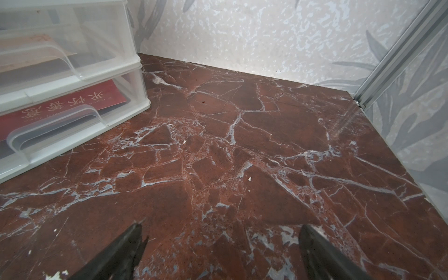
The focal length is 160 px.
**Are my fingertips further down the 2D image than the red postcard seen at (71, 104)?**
Yep

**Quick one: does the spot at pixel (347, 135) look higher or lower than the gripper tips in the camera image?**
Higher

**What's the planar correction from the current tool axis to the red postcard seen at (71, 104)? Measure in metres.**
0.177 m left, 0.041 m up

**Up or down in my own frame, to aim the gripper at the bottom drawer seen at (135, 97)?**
Up

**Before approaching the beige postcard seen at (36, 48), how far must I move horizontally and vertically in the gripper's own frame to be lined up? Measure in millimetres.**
169 mm left, 94 mm up

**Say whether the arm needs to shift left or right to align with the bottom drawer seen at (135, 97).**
Left

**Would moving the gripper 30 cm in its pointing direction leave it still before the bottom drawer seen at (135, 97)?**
Nope

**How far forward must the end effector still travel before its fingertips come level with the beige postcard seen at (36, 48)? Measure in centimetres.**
Approx. 10.0 cm

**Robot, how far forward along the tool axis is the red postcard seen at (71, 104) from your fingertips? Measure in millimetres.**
Approx. 122 mm

